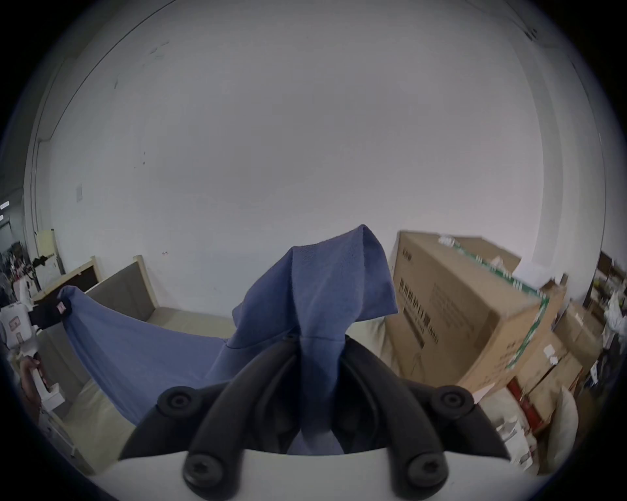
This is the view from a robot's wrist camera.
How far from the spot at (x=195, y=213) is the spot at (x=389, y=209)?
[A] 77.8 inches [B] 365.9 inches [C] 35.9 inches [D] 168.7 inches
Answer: C
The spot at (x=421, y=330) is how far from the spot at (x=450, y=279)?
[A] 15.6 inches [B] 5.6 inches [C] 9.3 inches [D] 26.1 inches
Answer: C
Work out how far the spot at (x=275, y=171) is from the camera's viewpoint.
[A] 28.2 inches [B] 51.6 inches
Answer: A
